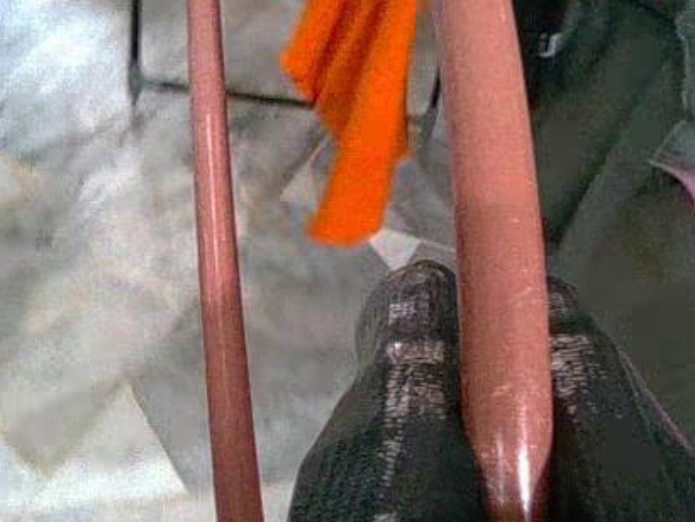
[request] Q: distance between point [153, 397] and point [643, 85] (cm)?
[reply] 74 centimeters
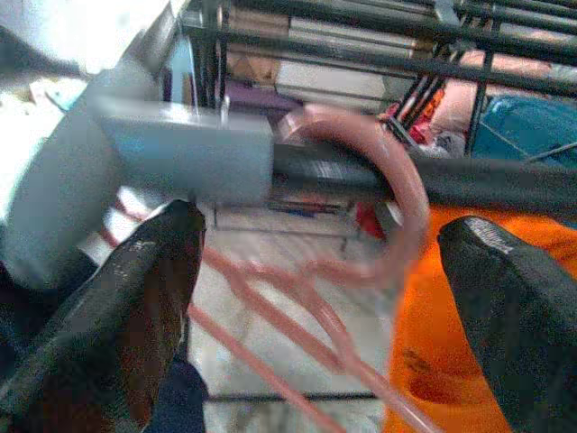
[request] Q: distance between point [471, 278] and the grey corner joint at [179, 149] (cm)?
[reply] 7 centimeters
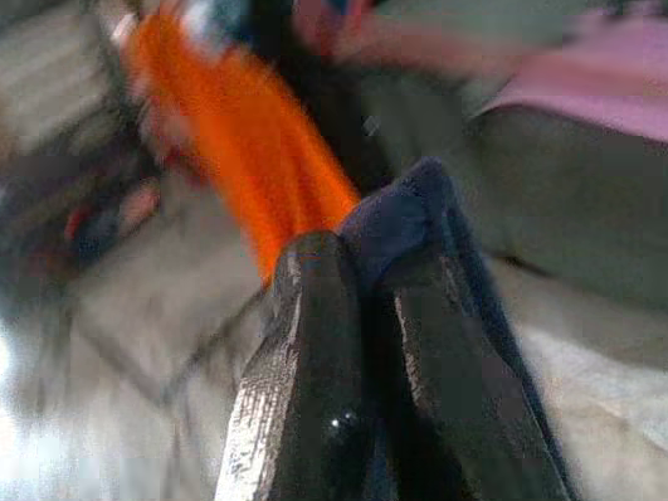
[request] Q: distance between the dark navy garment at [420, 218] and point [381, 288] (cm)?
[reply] 2 centimeters
